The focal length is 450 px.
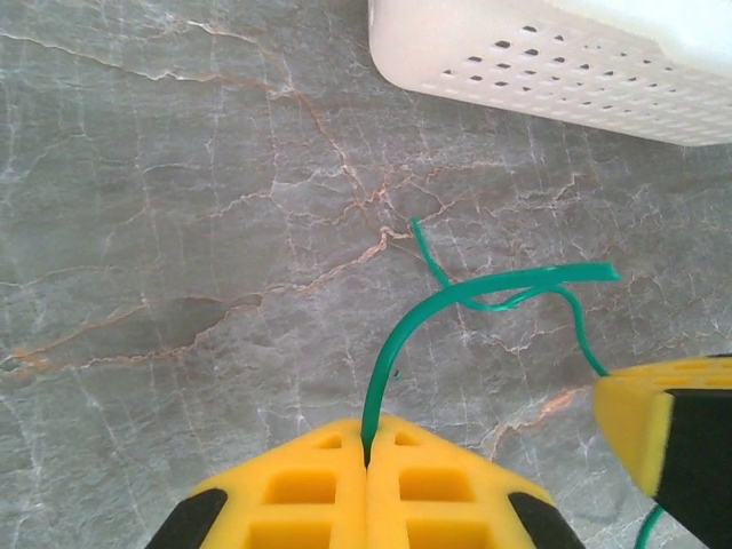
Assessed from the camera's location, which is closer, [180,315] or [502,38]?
[502,38]

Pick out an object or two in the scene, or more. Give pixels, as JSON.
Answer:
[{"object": "green cable", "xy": [458, 295]}]

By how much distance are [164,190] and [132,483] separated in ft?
0.306

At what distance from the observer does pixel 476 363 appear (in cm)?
18.4

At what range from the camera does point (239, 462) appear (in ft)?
0.486

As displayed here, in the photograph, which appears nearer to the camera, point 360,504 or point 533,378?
point 360,504

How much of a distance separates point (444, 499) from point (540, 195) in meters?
0.168

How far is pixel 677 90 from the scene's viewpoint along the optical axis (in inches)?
5.97

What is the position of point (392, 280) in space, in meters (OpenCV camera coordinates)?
(0.013, 0.002, 0.176)

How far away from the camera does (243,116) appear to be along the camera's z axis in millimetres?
162

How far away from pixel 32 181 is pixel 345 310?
0.108m

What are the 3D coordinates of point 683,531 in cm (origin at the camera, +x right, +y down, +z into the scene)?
(15.5, 12.3, 21.4)

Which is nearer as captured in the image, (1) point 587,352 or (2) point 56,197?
(2) point 56,197

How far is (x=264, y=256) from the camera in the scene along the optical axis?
6.26 inches

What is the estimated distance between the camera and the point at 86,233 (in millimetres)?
140

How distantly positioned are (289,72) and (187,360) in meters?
0.112

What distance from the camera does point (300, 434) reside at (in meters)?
0.156

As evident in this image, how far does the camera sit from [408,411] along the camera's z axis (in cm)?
17.2
